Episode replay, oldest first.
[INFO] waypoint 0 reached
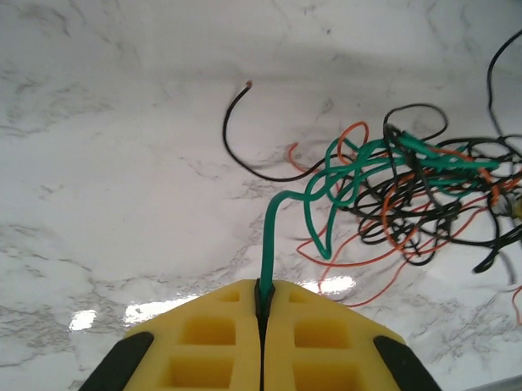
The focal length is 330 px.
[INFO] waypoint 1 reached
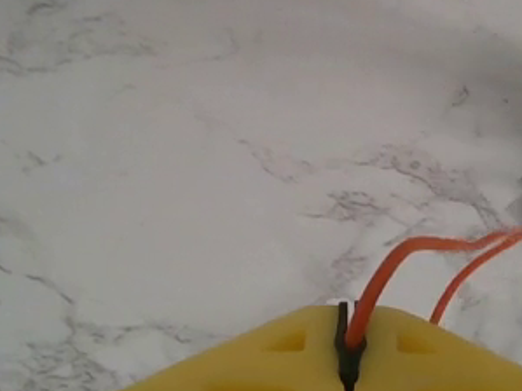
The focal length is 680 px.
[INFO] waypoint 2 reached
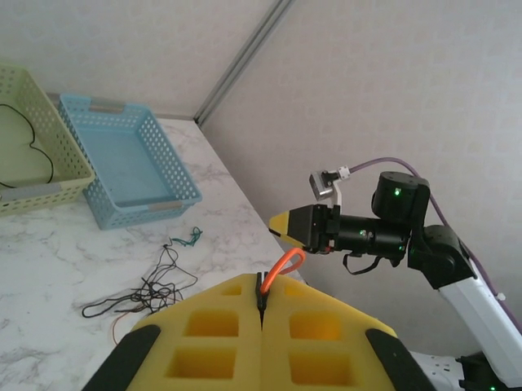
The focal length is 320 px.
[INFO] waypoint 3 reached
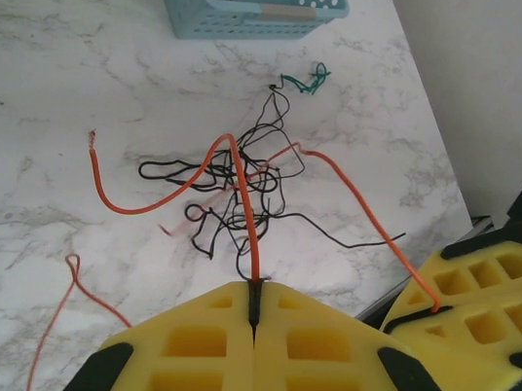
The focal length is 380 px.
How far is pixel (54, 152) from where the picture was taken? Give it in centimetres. About 32.1 centimetres.
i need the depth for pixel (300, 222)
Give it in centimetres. About 46.1 centimetres.
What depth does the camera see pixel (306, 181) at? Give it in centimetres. About 48.0 centimetres.
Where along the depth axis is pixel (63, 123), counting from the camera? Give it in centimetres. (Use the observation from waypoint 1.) About 28.0 centimetres.
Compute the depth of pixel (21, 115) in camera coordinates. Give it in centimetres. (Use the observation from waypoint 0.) About 19.3 centimetres.
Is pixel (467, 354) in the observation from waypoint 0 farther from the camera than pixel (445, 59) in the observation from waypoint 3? No.
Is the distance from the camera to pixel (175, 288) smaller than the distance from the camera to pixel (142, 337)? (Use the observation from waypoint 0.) No.
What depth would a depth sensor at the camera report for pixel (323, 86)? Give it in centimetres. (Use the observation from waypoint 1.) About 31.2 centimetres.
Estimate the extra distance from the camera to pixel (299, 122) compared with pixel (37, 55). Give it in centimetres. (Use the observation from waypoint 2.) About 29.6 centimetres.
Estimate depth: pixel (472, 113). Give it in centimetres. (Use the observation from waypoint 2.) About 68.3 centimetres.
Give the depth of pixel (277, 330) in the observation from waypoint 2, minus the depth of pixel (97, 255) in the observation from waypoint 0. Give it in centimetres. -15.0 centimetres.
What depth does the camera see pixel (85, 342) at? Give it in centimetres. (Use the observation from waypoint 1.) About 28.1 centimetres.
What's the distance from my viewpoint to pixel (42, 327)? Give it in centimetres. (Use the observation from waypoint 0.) About 20.9 centimetres.
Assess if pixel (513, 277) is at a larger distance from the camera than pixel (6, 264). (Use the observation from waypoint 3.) No.
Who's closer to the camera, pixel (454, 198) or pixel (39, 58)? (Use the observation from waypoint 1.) Pixel (39, 58).
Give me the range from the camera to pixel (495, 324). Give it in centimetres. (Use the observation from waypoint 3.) About 12.7 centimetres.
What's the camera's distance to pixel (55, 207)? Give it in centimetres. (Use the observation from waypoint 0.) About 20.4 centimetres.
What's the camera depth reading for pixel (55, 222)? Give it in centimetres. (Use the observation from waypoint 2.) About 54.3 centimetres.
